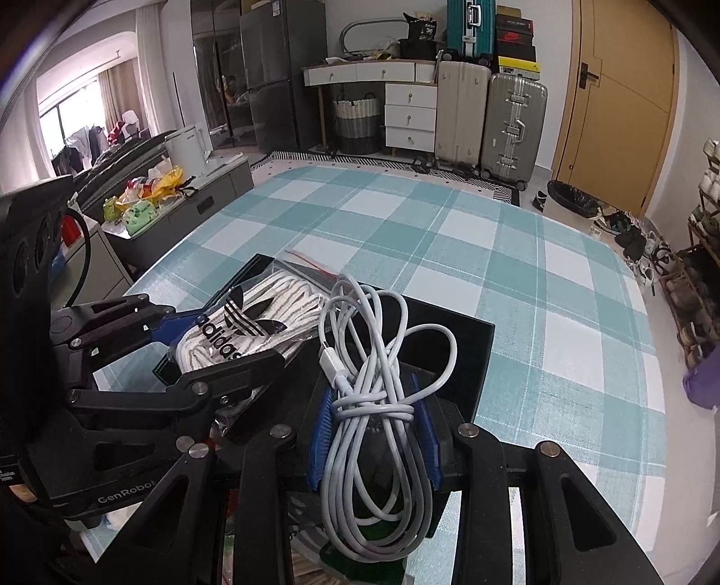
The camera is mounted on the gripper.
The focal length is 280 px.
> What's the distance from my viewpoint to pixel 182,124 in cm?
About 209 centimeters
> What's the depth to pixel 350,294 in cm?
About 14 centimeters
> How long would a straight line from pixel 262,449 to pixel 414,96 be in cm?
About 189 centimeters
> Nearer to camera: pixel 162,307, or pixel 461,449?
Pixel 461,449
